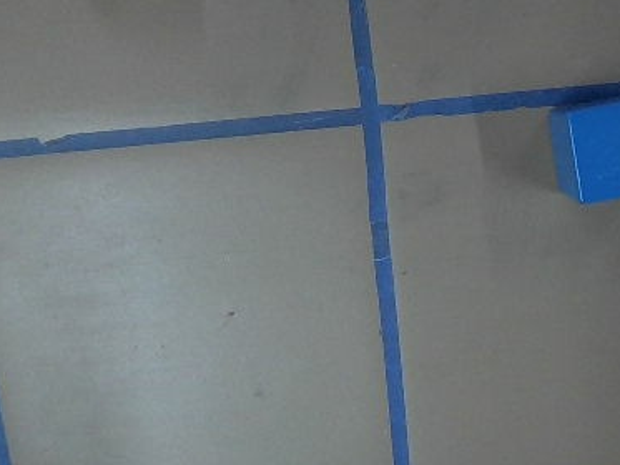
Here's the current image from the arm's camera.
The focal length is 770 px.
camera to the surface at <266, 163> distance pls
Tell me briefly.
Estimated at 0.453 m.
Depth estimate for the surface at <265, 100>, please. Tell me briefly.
Depth: 0.447 m.
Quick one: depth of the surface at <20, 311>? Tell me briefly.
0.484 m, roughly.
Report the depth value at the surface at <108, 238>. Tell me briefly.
Looks like 0.470 m.
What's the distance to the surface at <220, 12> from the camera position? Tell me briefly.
Roughly 0.441 m from the viewpoint.
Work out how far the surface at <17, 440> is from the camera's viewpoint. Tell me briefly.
0.499 m from the camera.
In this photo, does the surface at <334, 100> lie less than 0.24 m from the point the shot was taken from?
no
